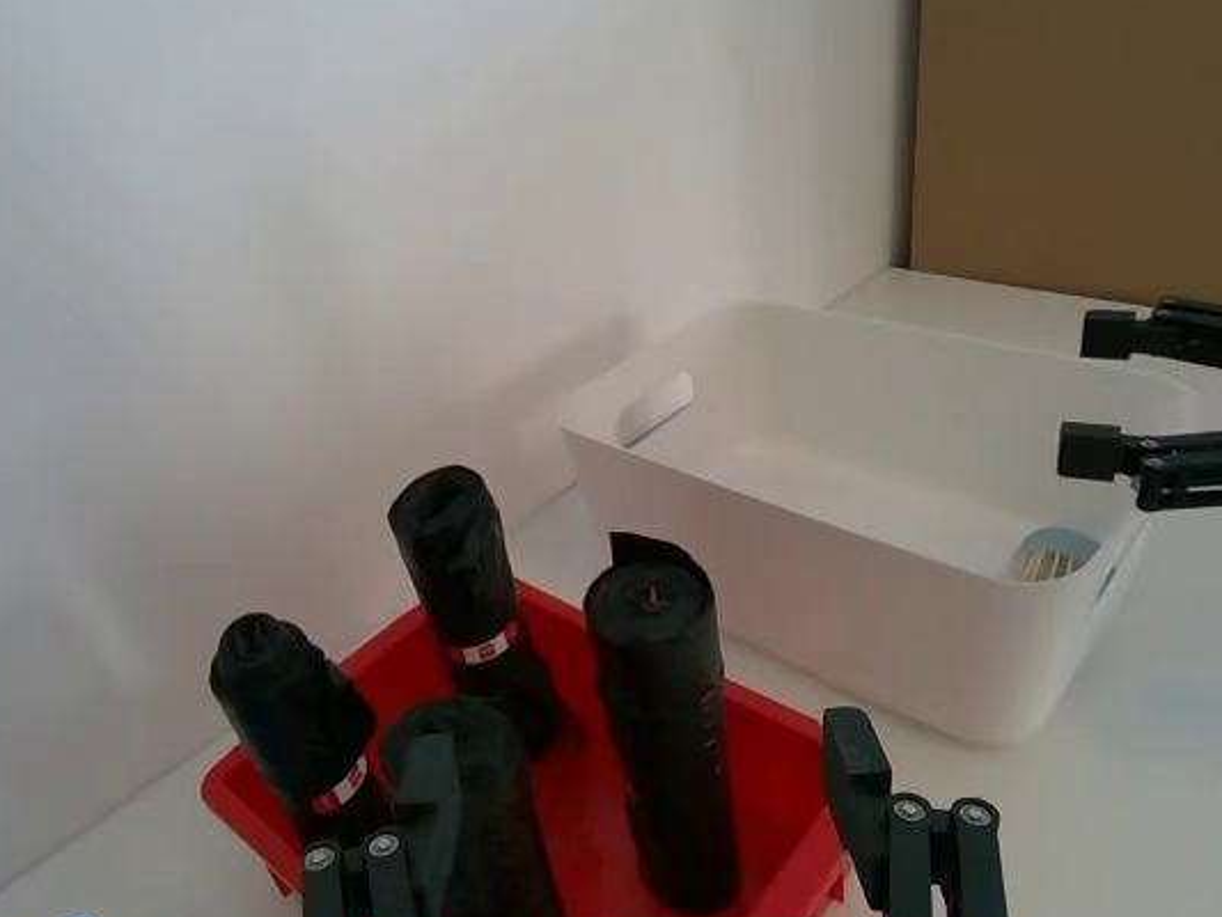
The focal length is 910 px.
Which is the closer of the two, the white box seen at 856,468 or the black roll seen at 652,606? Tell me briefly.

Going with the black roll.

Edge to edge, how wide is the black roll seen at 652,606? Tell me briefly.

40 mm, roughly.

